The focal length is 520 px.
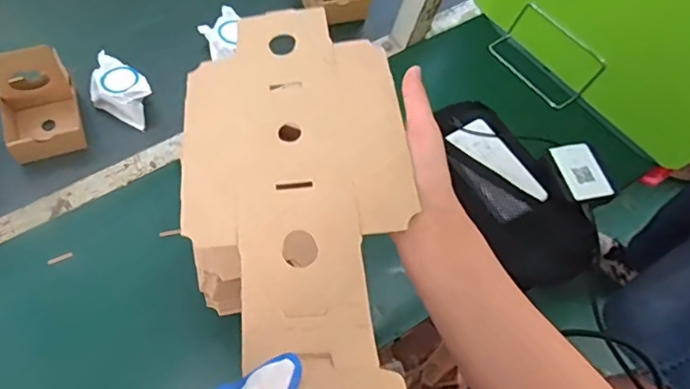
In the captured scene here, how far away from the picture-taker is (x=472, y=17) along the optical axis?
0.933 metres

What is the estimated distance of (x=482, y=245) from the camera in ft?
1.412

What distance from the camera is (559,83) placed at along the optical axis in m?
0.879

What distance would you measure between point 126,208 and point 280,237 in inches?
14.23

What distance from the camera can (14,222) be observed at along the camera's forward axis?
61.2cm

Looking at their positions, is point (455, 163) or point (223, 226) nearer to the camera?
point (223, 226)

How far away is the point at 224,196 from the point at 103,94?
39.3 cm

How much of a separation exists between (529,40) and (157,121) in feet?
1.963

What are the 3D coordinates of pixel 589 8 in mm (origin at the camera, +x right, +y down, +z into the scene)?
(332, -261, 788)

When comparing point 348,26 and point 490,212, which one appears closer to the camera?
point 490,212

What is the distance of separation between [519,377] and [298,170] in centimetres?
21.6

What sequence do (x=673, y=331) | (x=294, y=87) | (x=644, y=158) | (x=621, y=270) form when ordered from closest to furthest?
1. (x=294, y=87)
2. (x=644, y=158)
3. (x=673, y=331)
4. (x=621, y=270)

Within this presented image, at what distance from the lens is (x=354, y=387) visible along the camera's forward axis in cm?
34.7

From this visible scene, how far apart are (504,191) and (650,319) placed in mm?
589

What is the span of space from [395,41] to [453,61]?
108mm

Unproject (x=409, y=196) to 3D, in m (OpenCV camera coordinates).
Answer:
(0.047, 0.001, 0.422)

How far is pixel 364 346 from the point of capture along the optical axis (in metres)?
0.368

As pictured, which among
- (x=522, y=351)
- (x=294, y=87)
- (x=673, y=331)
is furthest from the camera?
(x=673, y=331)

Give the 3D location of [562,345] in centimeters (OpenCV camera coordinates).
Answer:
(14.7, 10.4, 40.6)

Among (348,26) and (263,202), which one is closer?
(263,202)

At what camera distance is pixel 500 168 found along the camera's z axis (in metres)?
0.738

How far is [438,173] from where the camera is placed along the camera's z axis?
0.435 metres

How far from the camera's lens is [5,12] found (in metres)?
0.759
